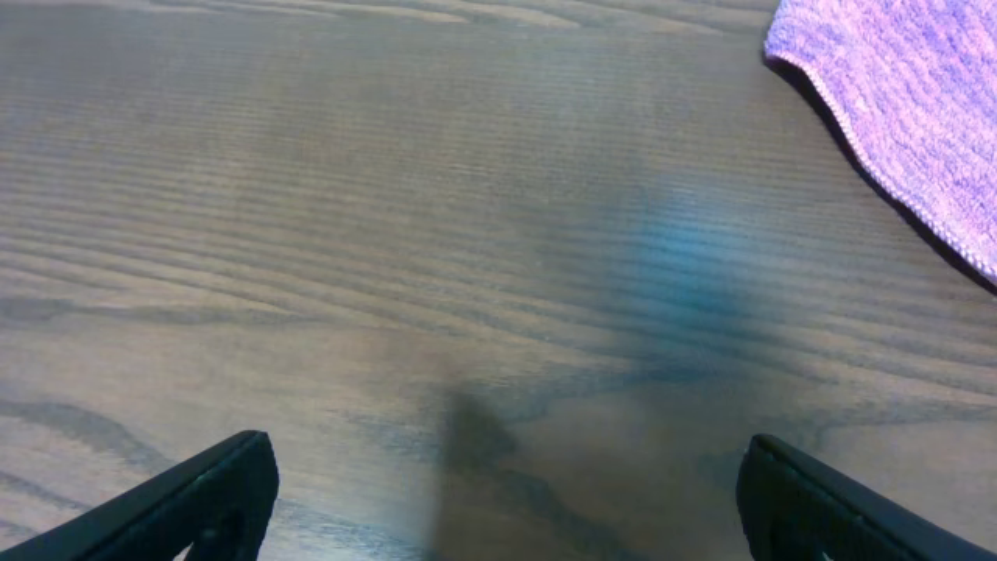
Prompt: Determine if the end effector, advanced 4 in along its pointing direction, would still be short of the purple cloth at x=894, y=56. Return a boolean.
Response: true

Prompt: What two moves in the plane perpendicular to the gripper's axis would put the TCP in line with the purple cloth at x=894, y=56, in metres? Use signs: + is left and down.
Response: [-0.188, -0.063]

